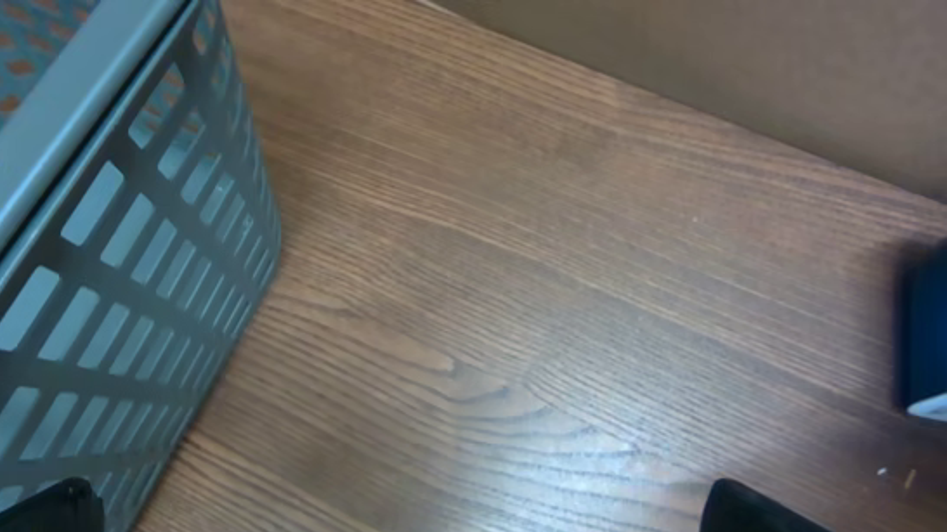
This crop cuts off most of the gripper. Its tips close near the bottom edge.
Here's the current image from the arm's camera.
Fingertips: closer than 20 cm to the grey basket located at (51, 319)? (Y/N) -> Y
